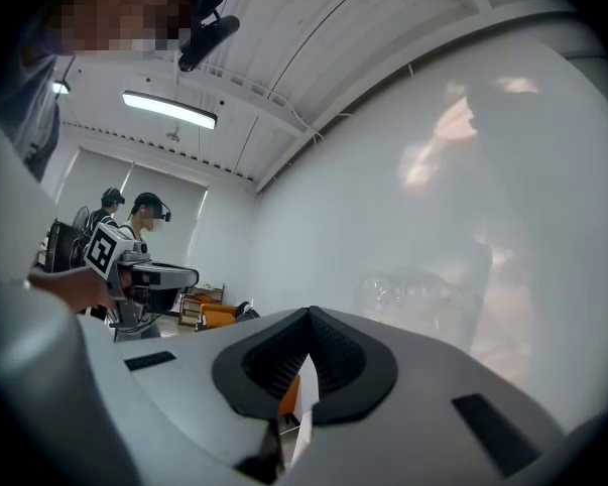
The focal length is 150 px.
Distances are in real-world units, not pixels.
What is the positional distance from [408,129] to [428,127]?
116 mm

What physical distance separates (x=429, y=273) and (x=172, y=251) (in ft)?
10.56

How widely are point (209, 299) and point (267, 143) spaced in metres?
2.44

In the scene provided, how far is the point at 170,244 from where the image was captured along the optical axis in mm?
2162

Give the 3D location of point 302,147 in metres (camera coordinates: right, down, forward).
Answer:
(-0.024, -1.244, 1.782)

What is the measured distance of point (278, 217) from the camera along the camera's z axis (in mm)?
1842

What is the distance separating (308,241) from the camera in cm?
119.9

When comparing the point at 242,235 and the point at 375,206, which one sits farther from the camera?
the point at 242,235

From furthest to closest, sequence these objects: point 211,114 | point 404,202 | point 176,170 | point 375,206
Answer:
point 176,170, point 211,114, point 375,206, point 404,202

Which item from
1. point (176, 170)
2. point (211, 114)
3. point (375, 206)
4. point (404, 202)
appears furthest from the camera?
point (176, 170)

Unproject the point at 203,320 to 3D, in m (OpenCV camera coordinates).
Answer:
(-1.188, 0.912, 1.522)

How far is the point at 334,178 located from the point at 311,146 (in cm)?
81.8

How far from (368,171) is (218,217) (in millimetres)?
2536

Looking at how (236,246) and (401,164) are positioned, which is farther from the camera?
(236,246)

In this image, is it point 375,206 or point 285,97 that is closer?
point 375,206

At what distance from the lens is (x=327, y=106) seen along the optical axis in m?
1.12

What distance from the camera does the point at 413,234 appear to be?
542mm

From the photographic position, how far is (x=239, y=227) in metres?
2.66

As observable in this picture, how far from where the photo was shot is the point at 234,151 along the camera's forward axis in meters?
1.95

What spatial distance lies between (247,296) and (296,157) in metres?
2.14

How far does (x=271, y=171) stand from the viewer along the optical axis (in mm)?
2108

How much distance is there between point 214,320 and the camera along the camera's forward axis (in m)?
1.47

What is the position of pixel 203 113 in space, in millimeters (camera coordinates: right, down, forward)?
(-905, -1119, 941)
